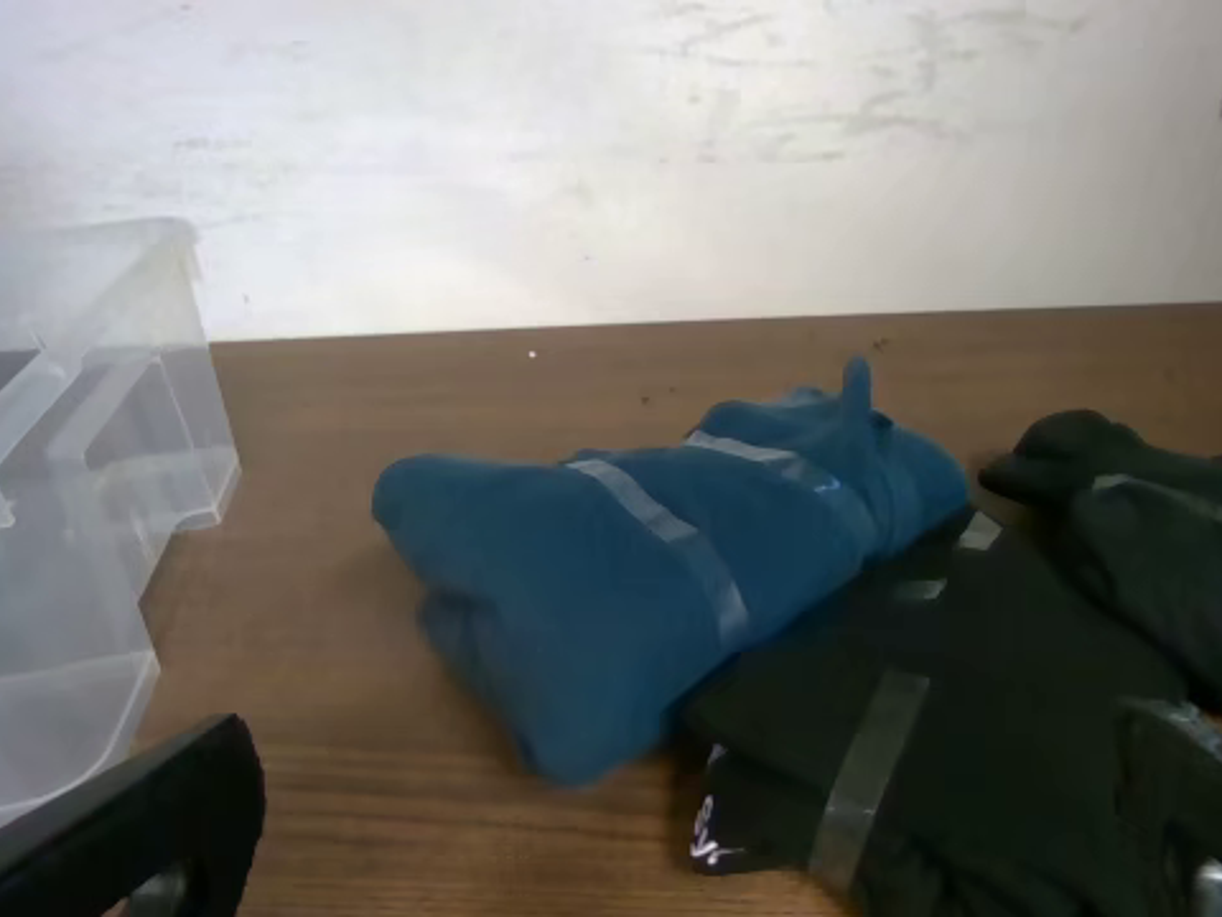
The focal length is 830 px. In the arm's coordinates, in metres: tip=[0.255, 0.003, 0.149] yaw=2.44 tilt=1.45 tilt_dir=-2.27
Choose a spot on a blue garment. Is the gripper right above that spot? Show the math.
Blue garment: at (617, 564)
Where the gripper would land: below the picture
Error right in the picture ≈ -0.016 m
Error up in the picture ≈ 0.145 m
Picture right, in the arm's axes = (cos(yaw), sin(yaw)) = (cos(2.44), sin(2.44)) = (-0.764, 0.645)
Picture up, in the arm's axes = (-sin(yaw), cos(yaw)) = (-0.645, -0.764)
Move = error right · picture right + error up · picture up = -0.016 · (-0.764, 0.645) + 0.145 · (-0.645, -0.764) = (-0.081, -0.121) m
Target = tip + move = (0.255, 0.003) + (-0.081, -0.121) = (0.174, -0.118) m
Distance to move = √((-0.081)² + (-0.121)²) = 0.146 m
Lined up (within 0.02 m)? 0.146 ≥ 0.02, so no
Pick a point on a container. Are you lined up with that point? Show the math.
Container: at (80, 403)
Where the gripper would land: below the picture
Error right in the picture ≈ -0.215 m
Error up in the picture ≈ 0.205 m
Picture right, in the arm's axes = (cos(yaw), sin(yaw)) = (cos(2.44), sin(2.44)) = (-0.764, 0.645)
Picture up, in the arm's axes = (-sin(yaw), cos(yaw)) = (-0.645, -0.764)
Move = error right · picture right + error up · picture up = -0.215 · (-0.764, 0.645) + 0.205 · (-0.645, -0.764) = (0.032, -0.295) m
Target = tip + move = (0.255, 0.003) + (0.032, -0.295) = (0.287, -0.292) m
Distance to move = √(0.032² + (-0.295)²) = 0.297 m
Lined up (within 0.02 m)? 0.297 ≥ 0.02, so no
